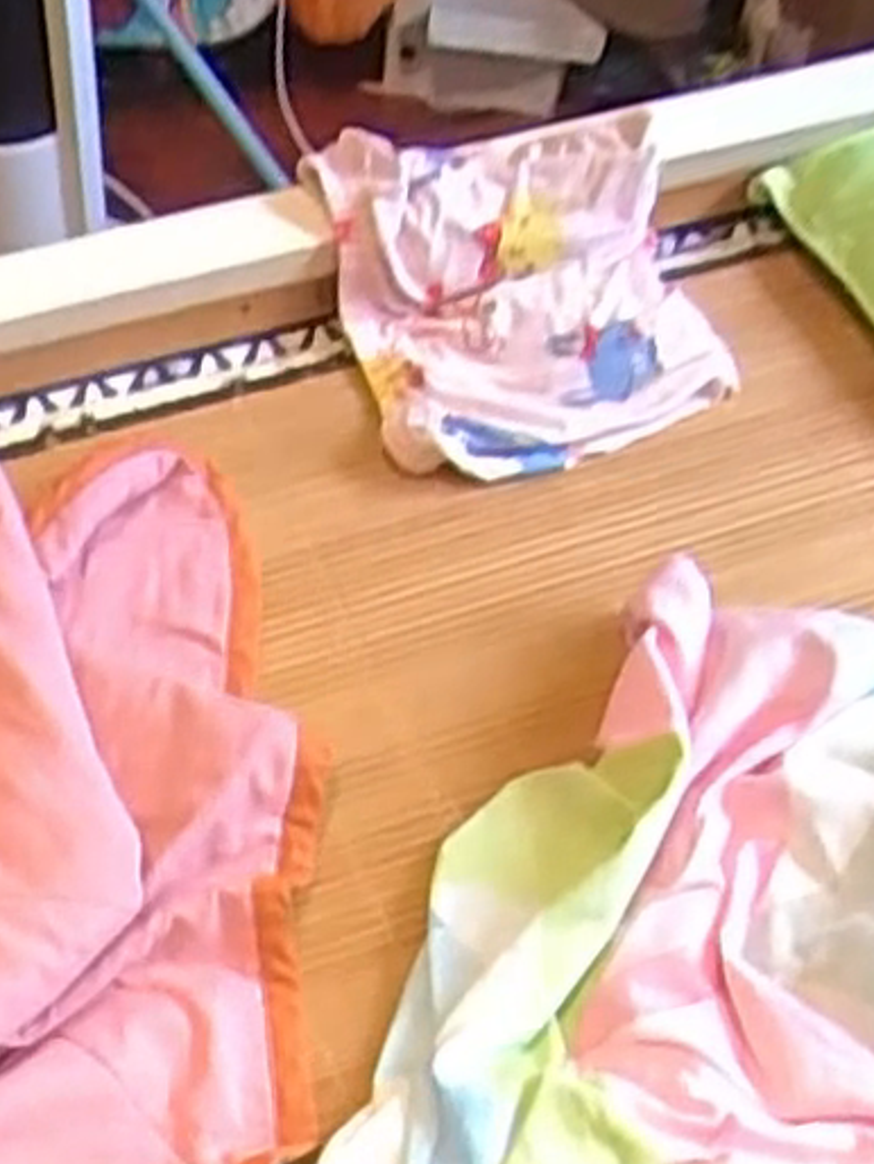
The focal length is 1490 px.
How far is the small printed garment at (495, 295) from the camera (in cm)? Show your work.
Edge pixels: (366, 130), (490, 483)
Actual span: about 21.5 cm
Apparent span = sqrt((490 - 366)^2 + (483 - 130)^2) = 374 px
Depth = focal length * actual span / apparent span = 1490 * 21.5 / 374 = 85.7 cm
